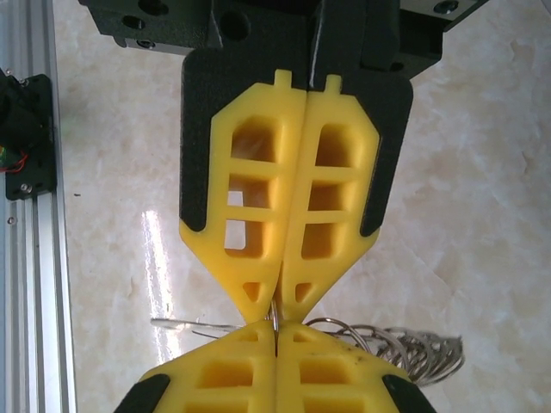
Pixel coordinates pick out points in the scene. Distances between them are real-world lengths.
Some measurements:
- need distance the spot at pixel column 79, row 392 to the spot at pixel column 56, row 220
- 8.8 inches
- How far off is the spot at pixel column 79, row 392 from whoever took this picture?
- 15.6 inches
- What's the z-distance of the spot at pixel column 544, row 218 from the camera?
- 15.0 inches
